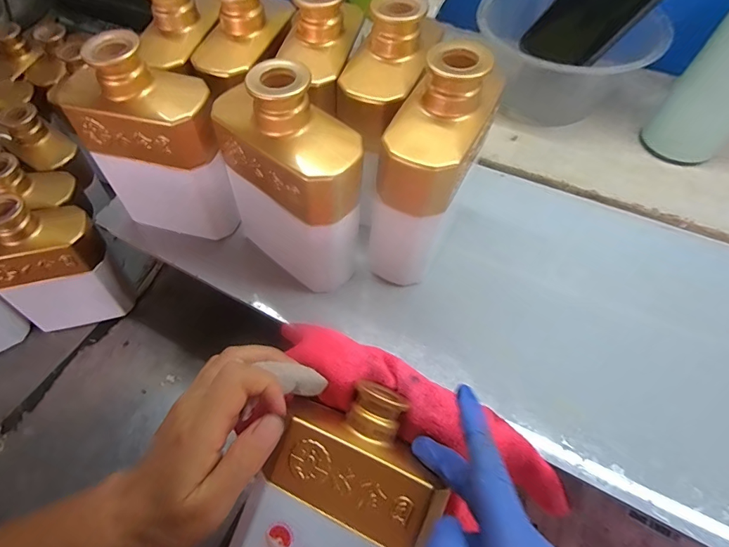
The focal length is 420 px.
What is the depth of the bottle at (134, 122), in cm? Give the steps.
Edge pixels: (92, 37), (226, 237)
True span ≈ 19.3 cm
Apparent span = √((226 - 92)² + (237 - 37)²) = 241 px
Depth = focal length × true span / apparent span = 420 × 19.3 / 241 = 33.6 cm
